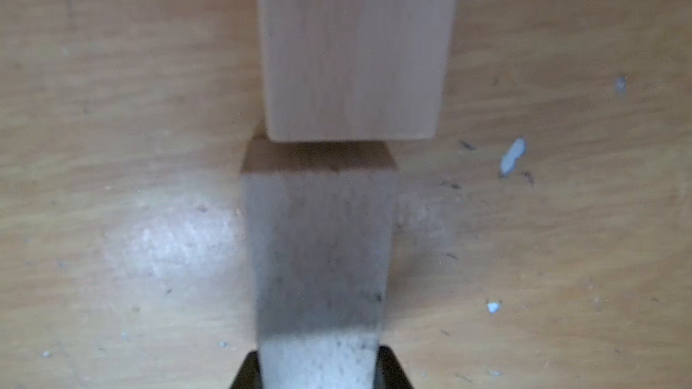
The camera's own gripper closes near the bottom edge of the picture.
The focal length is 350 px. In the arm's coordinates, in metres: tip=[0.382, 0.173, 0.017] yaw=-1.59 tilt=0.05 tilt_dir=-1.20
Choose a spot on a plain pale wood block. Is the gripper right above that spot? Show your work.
Plain pale wood block: pixel (327, 348)
Going straight down, the gripper lands at: (310, 368)
Error right in the picture: about 0.004 m
Error up in the picture: about 0.019 m
Picture right, in the arm's axes = (cos(yaw), sin(yaw)) = (cos(-1.59), sin(-1.59)) = (-0.019, -1.000)
Picture up, in the arm's axes = (-sin(yaw), cos(yaw)) = (1.000, -0.019)
Move = error right * picture right + error up * picture up = 0.004 * (-0.019, -1.000) + 0.019 * (1.000, -0.019) = (0.019, -0.004) m
Goal = tip + move = (0.382, 0.173) + (0.019, -0.004) = (0.401, 0.169) m
Length of the move = sqrt(0.019^2 + (-0.004)^2) = 0.019 m
Lined up (within 0.02 m)? 0.019 < 0.02, so yes
